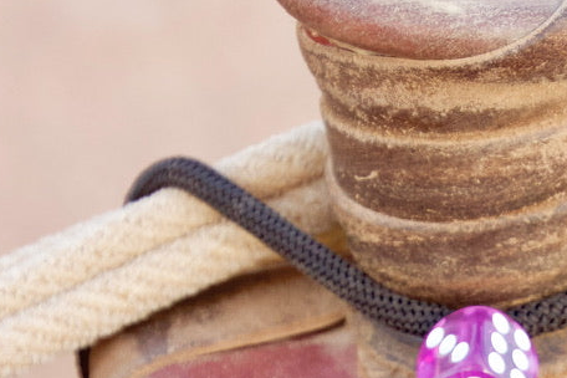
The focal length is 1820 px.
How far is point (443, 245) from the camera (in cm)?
29.3
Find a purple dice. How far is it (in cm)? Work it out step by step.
Position in the image: (478, 356)
Endpoints: (418, 351), (536, 359)
Apparent size = √((536 - 418)² + (359 - 351)²) = 118 px
True size ≈ 1.9 cm
Distance = focal length × true size / apparent size = 1820 × 1.9 / 118 = 29.3 cm
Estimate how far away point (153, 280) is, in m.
0.332
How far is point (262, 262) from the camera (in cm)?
34.1
